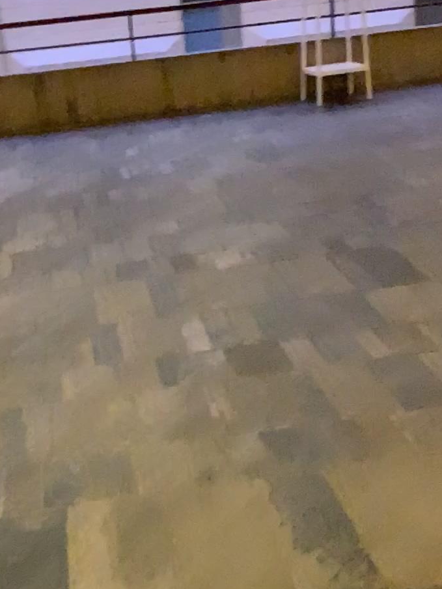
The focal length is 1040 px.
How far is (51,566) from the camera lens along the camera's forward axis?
250 centimetres

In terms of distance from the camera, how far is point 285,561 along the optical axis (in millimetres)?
2443

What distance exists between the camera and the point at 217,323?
4.13m

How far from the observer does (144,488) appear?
9.31 feet

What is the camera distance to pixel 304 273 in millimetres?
4676

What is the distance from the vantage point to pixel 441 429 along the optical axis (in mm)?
3027

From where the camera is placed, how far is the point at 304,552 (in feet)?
8.13

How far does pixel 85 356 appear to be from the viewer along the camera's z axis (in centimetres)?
391

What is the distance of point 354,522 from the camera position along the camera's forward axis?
2585mm
